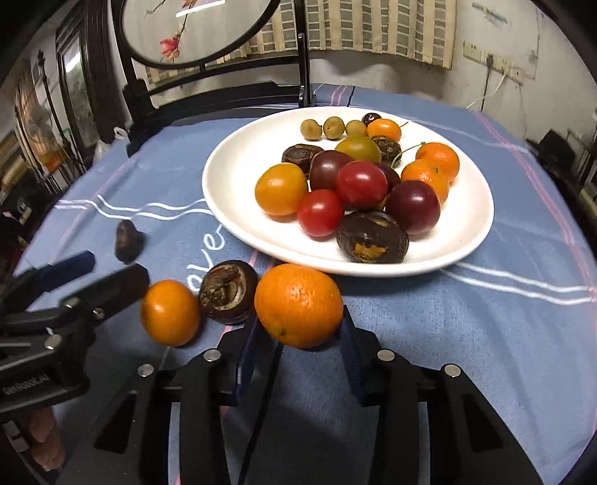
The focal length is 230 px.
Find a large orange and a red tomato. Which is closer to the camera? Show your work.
Large orange: pixel (297, 300), depth: about 9.7 cm
Red tomato: pixel (320, 213), depth: about 13.6 cm
Comparison: 9.7 < 13.6
Closer to the camera: large orange
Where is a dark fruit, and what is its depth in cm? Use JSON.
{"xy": [413, 204], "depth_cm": 12.6}
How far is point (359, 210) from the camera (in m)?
0.132
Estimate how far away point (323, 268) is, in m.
0.105
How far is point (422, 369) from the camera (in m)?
0.071
